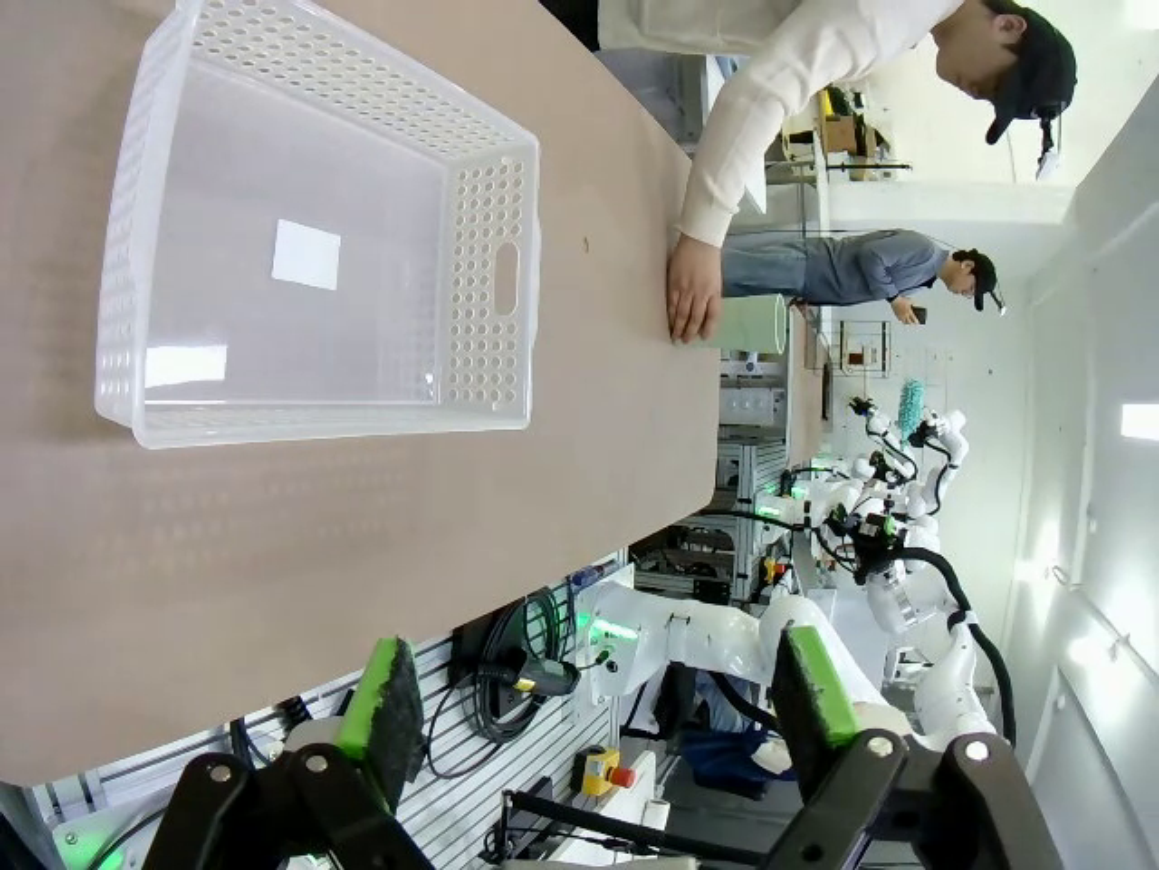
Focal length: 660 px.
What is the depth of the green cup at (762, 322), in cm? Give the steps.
True size ≈ 9.9 cm
Opposite edges: (719, 319), (786, 325)
Size in the image = √((786 − 719)² + (325 − 319)²) = 67 px
Depth = focal length × true size ÷ size in the image = 660 × 9.9 ÷ 67 = 97.5 cm
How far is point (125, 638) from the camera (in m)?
0.262
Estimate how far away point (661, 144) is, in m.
0.854
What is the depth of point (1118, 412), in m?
2.804
